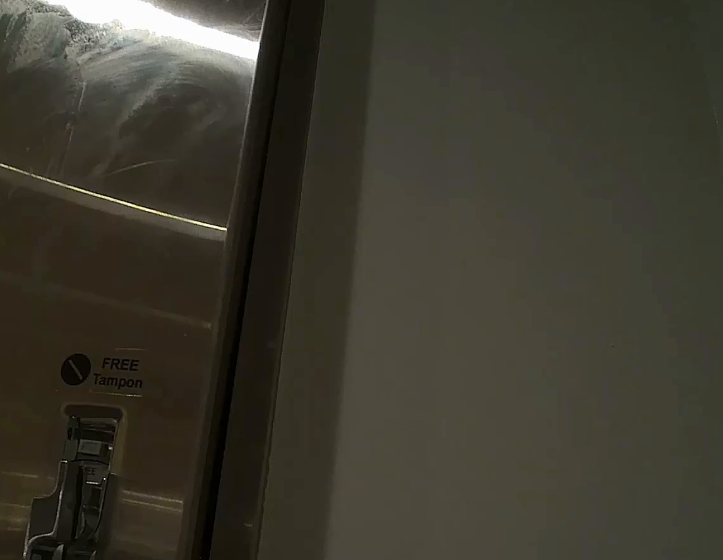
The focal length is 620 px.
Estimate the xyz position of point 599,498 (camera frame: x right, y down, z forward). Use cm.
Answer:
(12.2, 10.5, 30.1)

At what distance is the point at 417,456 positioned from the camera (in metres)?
0.313

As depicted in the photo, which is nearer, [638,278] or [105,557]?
[105,557]

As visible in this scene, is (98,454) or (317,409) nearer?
(98,454)

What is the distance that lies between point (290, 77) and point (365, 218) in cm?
11.6

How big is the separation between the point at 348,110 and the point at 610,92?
16.5 centimetres

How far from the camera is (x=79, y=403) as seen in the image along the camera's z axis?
27.3cm

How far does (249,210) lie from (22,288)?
128mm

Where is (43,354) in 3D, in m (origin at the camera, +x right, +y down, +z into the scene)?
(-0.157, 0.032, 0.285)

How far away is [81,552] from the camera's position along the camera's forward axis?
242 mm

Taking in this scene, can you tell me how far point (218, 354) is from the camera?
28.5cm

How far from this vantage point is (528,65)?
0.423m

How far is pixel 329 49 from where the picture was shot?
43.7 cm

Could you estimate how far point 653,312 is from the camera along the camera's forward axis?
0.344 metres

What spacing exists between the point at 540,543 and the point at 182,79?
1.031 feet

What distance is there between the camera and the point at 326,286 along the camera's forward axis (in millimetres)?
358

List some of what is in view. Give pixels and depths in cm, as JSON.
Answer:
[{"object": "steel wall dispenser", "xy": [43, 184], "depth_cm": 33.1}]

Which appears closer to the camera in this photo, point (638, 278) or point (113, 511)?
point (113, 511)
